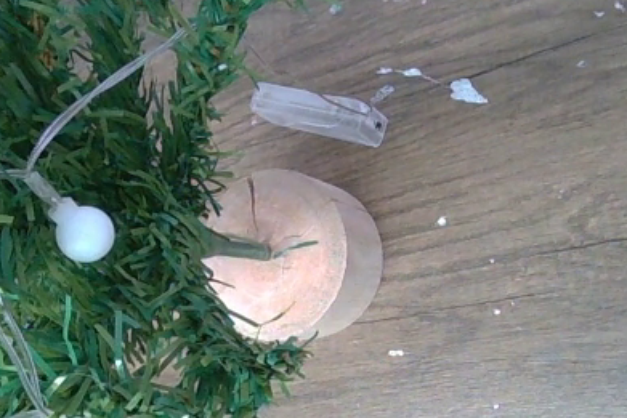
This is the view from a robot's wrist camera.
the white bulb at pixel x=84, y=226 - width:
1.8 cm.
